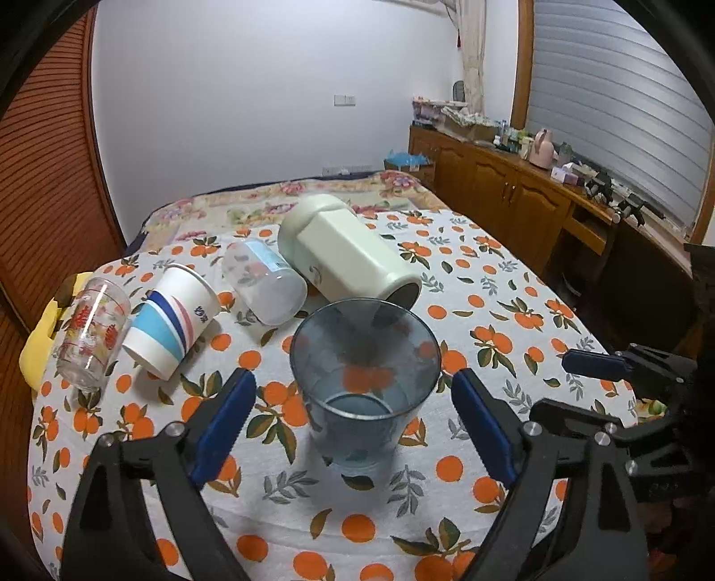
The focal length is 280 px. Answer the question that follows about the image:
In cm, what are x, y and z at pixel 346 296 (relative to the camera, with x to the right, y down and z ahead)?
(-0.8, 0.0, 22.2)

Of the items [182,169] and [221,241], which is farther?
[182,169]

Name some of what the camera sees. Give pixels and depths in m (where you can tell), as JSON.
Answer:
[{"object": "striped paper cup", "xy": [172, 313], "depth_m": 0.183}, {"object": "clear plastic cup", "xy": [264, 282]}, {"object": "large cream jar", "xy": [349, 255], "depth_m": 0.222}, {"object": "printed glass", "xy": [92, 333]}, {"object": "wooden sideboard", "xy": [514, 201], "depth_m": 1.271}, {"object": "translucent blue-grey cup", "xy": [363, 385], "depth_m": 0.182}]

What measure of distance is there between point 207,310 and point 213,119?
2020 mm

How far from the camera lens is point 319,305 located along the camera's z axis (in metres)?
0.277

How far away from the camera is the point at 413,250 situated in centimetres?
36.5

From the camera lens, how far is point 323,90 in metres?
1.617

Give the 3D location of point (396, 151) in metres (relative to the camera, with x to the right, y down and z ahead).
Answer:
(0.359, -1.273, 2.141)

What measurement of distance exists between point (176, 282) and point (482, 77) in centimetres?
241.0

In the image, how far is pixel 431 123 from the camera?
5.776ft

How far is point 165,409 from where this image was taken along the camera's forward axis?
17.2 centimetres

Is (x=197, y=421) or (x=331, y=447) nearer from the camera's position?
(x=197, y=421)

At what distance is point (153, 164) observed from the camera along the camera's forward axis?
1482 millimetres

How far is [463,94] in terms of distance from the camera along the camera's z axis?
1734 millimetres

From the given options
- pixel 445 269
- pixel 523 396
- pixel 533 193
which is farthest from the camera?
pixel 533 193

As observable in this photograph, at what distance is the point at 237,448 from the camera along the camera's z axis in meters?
0.161

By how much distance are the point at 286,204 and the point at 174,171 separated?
1315 mm

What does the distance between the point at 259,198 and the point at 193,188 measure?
1085mm
